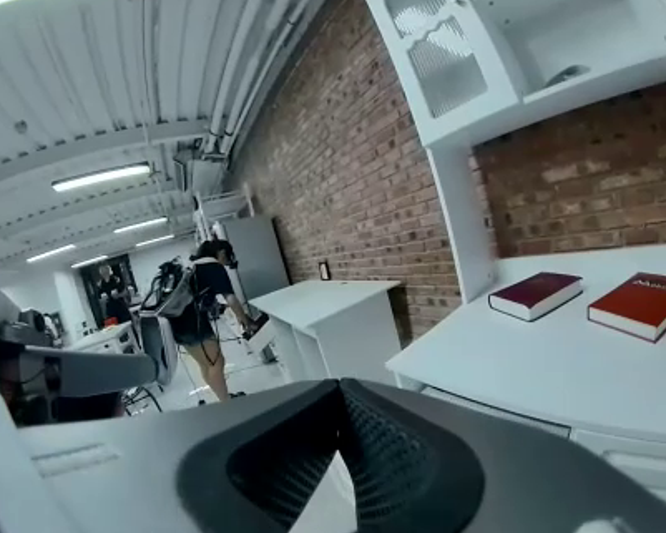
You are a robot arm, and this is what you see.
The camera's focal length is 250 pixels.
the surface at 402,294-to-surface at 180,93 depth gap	2.0 feet
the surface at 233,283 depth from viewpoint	7.6 feet
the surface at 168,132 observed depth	7.8 feet
